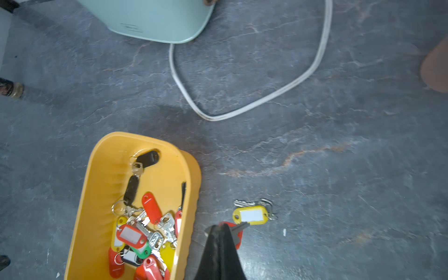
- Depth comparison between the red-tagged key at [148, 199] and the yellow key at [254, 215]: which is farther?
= red-tagged key
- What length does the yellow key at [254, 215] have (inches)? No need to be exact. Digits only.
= 2
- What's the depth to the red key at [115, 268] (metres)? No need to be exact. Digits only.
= 0.26
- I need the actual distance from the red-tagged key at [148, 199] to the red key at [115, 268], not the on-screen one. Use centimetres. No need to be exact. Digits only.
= 12
